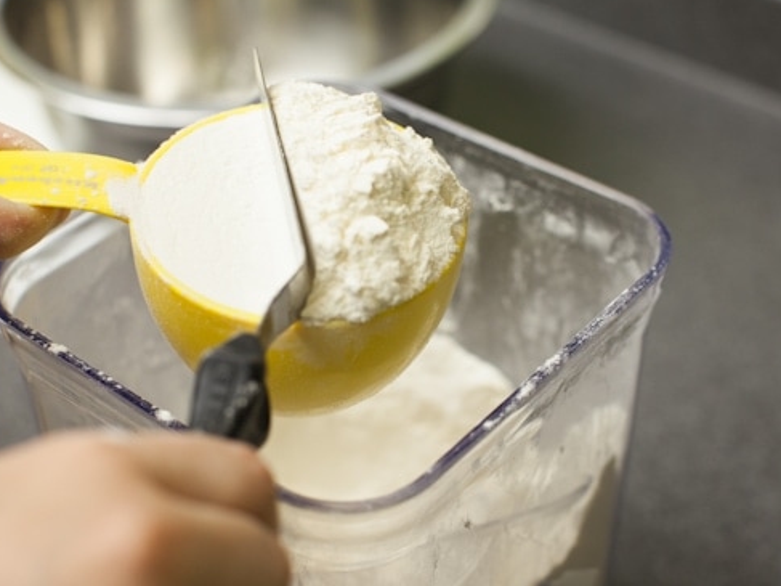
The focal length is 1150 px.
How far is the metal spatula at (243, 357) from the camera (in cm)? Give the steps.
Edge pixels: (256, 49), (188, 425)
Actual size ~ 9.9 cm
Size in pixels = sqrt((256 - 188)**2 + (425 - 49)**2) = 382 px
Depth = focal length * actual size / size in pixels = 1150 * 9.9 / 382 = 29.8 cm
